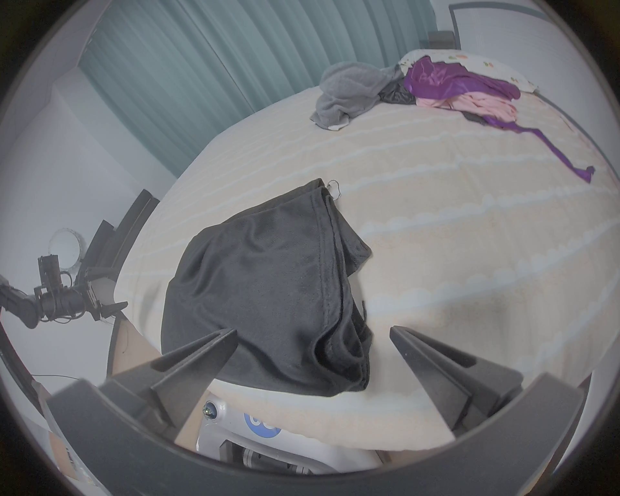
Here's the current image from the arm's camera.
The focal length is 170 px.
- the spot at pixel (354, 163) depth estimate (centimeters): 23.1
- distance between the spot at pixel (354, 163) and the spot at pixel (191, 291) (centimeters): 29.9
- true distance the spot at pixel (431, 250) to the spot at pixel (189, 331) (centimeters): 27.0
